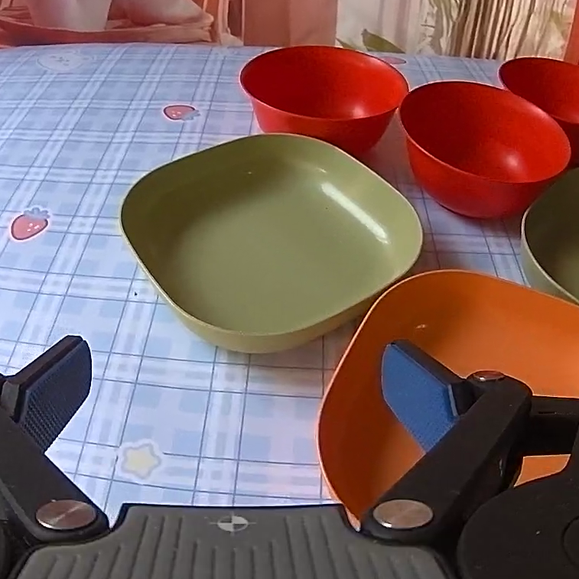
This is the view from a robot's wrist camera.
Prompt: To slide the orange plate at (x=483, y=351) away from the centre of the photo, which side of it should I push, left or right?
Response: left

Prompt: If the orange plate at (x=483, y=351) were pushed sideways toward the image's nearest edge, would it go right or left?
Response: right

